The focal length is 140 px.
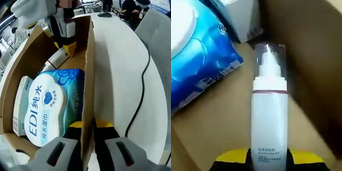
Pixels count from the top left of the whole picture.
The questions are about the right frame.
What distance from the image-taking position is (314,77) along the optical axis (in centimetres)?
10.0

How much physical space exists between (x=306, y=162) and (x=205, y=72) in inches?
3.74

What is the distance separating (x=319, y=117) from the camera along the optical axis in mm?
118

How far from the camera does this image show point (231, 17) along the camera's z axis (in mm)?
92

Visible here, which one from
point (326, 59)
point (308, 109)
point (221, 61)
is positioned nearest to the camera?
point (326, 59)

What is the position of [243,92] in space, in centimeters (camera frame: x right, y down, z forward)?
(-1.2, 0.7, 12.9)

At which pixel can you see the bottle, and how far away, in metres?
(267,118), 0.100 metres

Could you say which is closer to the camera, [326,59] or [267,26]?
[326,59]

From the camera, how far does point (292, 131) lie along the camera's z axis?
11.9cm

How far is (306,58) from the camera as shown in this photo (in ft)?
0.310

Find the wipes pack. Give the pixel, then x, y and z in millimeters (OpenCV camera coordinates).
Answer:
(177, 46), at (-54, -27, 80)

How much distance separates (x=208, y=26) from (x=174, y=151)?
4.62 inches

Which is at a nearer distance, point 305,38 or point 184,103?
point 305,38

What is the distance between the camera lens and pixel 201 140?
4.84 inches

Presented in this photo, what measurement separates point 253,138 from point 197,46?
79 millimetres

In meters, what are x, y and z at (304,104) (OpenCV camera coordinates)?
(0.045, 0.018, 0.122)

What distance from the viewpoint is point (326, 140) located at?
113 mm

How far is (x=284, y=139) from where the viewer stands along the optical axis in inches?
3.81

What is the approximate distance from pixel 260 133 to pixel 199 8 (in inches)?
4.25
